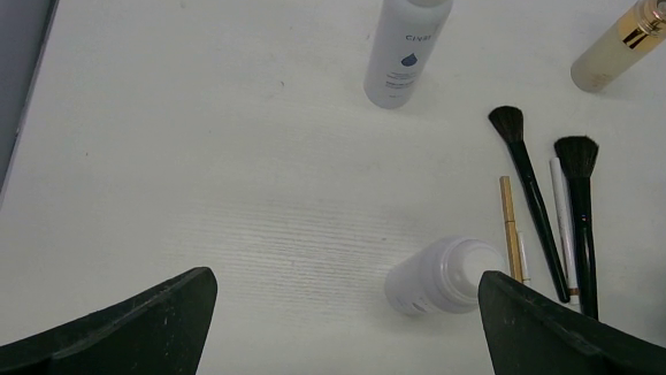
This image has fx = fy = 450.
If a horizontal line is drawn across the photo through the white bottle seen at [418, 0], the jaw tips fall below it.
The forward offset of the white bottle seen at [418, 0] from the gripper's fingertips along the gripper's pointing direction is 18.4 cm.
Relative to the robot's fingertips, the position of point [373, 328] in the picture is lower.
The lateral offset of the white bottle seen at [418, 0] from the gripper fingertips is 3.6 cm right.
